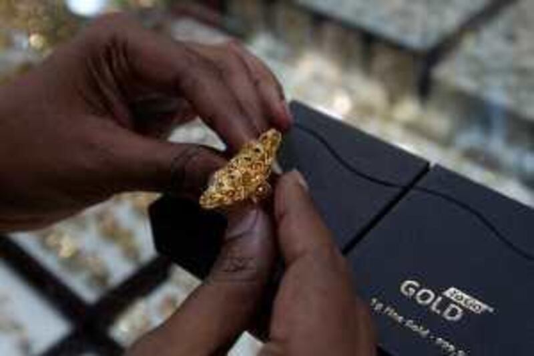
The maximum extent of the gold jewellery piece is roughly 3.2 cm.
